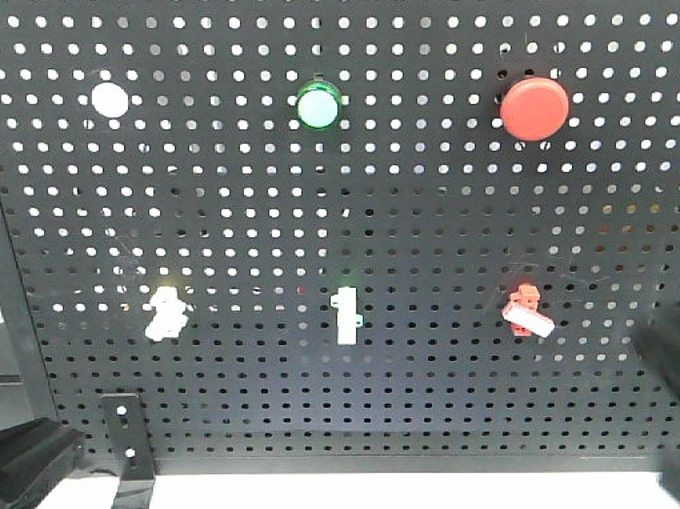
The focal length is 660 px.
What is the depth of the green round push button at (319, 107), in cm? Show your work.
Actual size ≈ 3.0 cm
Edge pixels: (295, 107), (343, 107)
Size in the image = 343 - 295 = 48 px
Distance from the camera = focal length · actual size / size in the image = 660 · 3.0 / 48 = 41.2 cm
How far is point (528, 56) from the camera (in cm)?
39.0
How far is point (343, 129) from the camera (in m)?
0.41
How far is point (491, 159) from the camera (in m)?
0.42
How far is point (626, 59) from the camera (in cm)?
39.4
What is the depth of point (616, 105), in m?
0.41
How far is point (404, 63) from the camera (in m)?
0.39
